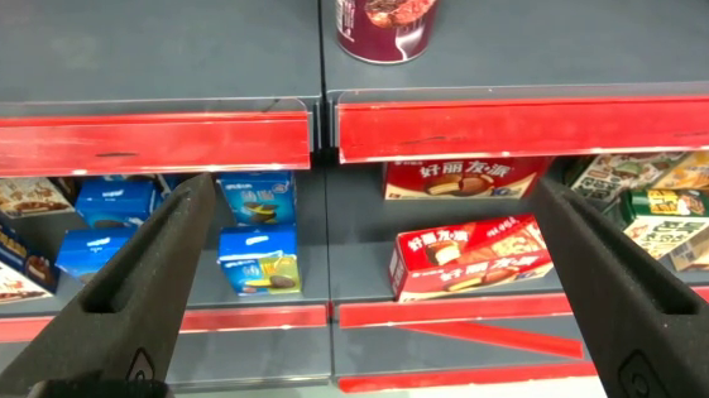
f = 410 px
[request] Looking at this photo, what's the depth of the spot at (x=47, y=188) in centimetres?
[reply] The z-distance from the camera to the spot at (x=47, y=188) is 58.8 centimetres.
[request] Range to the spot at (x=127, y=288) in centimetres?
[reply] Relative to the camera, the spot at (x=127, y=288) sits at a depth of 8.0 centimetres.
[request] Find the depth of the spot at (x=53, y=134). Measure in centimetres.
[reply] The range from the camera to the spot at (x=53, y=134) is 27.8 centimetres.
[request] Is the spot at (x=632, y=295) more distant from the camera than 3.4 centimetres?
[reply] yes
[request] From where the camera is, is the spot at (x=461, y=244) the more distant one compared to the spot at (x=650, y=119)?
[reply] yes
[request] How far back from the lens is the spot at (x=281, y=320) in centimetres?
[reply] The spot at (x=281, y=320) appears at a camera distance of 61.4 centimetres.
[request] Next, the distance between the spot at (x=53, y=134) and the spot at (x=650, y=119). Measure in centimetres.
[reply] The estimated distance from the spot at (x=650, y=119) to the spot at (x=53, y=134) is 44.0 centimetres.
